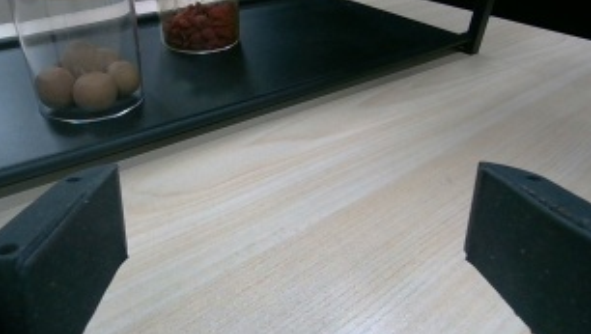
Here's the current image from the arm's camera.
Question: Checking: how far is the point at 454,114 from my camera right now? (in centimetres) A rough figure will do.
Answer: About 28 centimetres.

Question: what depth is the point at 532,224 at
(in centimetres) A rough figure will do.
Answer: Close to 8 centimetres.

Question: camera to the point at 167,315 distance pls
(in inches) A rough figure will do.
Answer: Maybe 6 inches.

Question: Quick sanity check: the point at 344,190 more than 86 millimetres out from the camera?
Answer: Yep

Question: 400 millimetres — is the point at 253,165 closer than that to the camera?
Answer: Yep

